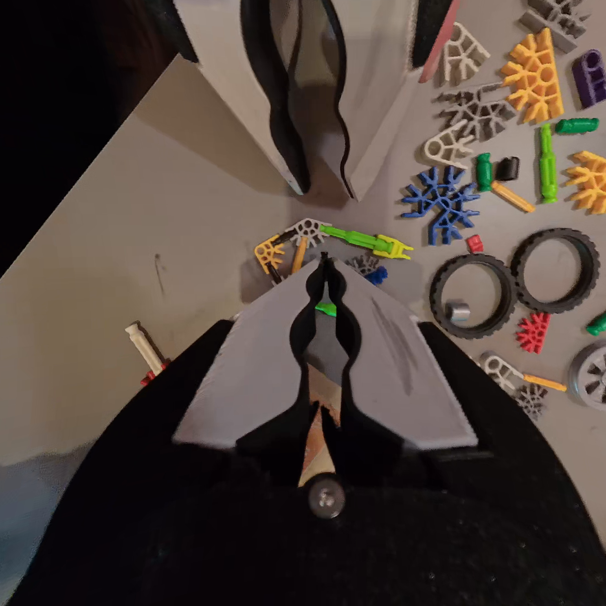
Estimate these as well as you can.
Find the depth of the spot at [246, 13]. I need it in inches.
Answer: Around 3.5 in.
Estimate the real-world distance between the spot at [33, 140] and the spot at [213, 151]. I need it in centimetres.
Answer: Just about 13.5 cm.
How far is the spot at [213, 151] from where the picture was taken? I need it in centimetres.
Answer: 15.4 cm, roughly.
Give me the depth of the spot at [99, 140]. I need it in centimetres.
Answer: About 24.4 cm from the camera.
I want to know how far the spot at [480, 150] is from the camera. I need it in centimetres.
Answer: It's 14.8 cm away.
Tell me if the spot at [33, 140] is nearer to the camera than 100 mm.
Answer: Nope
